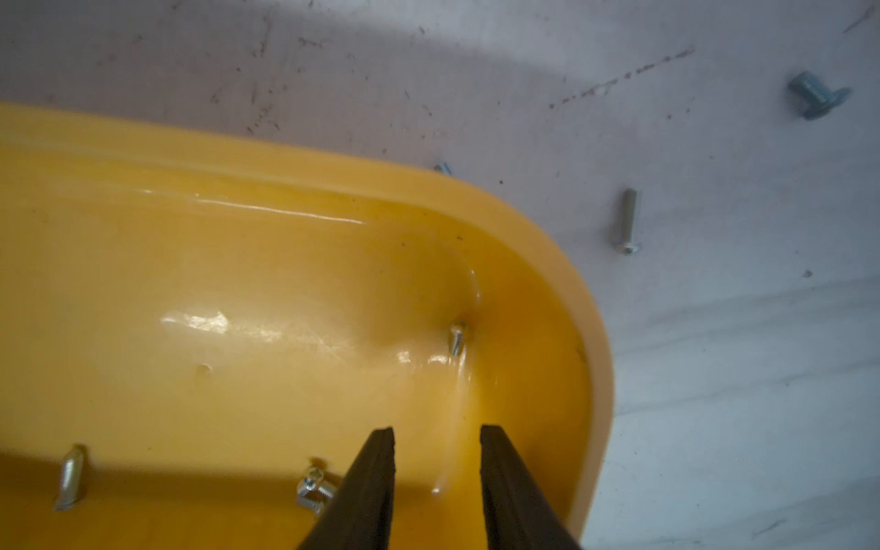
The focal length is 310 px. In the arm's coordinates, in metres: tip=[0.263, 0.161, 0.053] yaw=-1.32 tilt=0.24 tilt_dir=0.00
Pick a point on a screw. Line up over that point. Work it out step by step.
Screw: pixel (628, 249)
Where the gripper would land: (431, 372)
Error right in the image ≈ 0.082 m
Error up in the image ≈ 0.050 m
Image right, in the arm's axes = (cos(yaw), sin(yaw)) = (cos(-1.32), sin(-1.32)) = (0.248, -0.969)
Image up, in the arm's axes = (-sin(yaw), cos(yaw)) = (0.969, 0.248)
Move = error right × image right + error up × image up = 0.082 × (0.248, -0.969) + 0.050 × (0.969, 0.248) = (0.069, -0.067) m
New position = tip + move = (0.263, 0.161) + (0.069, -0.067) = (0.332, 0.094) m
Distance to move = √(0.069² + (-0.067)²) = 0.096 m
Already lined up (within 0.02 m)? 0.096 ≥ 0.02, so no
